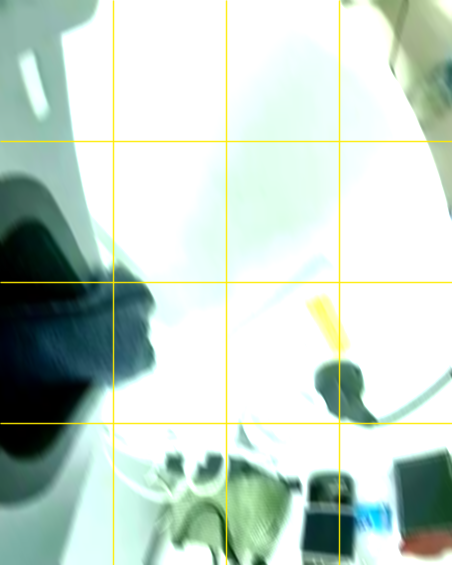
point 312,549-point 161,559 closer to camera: Point 312,549
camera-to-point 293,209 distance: 5.5in
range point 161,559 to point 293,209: 31.3in
